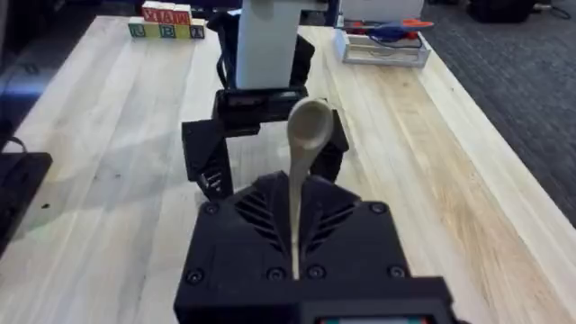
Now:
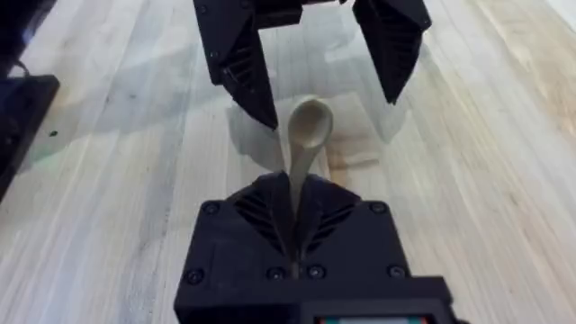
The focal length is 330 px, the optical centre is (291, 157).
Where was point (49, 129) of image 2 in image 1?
[42, 201]
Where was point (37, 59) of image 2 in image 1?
[32, 136]
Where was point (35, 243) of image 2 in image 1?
[26, 305]
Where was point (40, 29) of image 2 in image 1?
[35, 107]
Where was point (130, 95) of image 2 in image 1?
[115, 175]
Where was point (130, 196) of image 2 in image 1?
[113, 265]
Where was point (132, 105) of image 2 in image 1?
[117, 184]
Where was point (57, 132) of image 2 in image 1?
[49, 205]
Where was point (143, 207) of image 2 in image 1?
[123, 275]
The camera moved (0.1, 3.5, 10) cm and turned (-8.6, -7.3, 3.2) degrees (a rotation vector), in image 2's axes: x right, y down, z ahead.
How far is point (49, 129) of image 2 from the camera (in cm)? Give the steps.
Match in image 1: (42, 201)
Lens distortion: small
With the camera's turn undone = (42, 201) rotated by (8.6, 7.3, -3.2) degrees = (106, 161)
Disparity in x = 106 - 49 = 57 px
Pixels from centre = 106 - 291 = -185 px
Depth = (focal length * move right - pixels from centre * move ahead) / disparity = (330 * 0.1 - (-185) * 10) / 57 = (33 - (-1850)) / 57 = 1883 / 57 = 33.0 cm
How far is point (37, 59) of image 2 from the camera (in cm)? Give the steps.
Match in image 1: (32, 136)
Lens distortion: small
With the camera's turn undone = (32, 136) rotated by (8.6, 7.3, -3.2) degrees = (88, 102)
Disparity in x = 88 - 37 = 51 px
Pixels from centre = 88 - 291 = -203 px
Depth = (focal length * move right - pixels from centre * move ahead) / disparity = (330 * 0.1 - (-203) * 10) / 51 = (33 - (-2030)) / 51 = 2063 / 51 = 40.5 cm
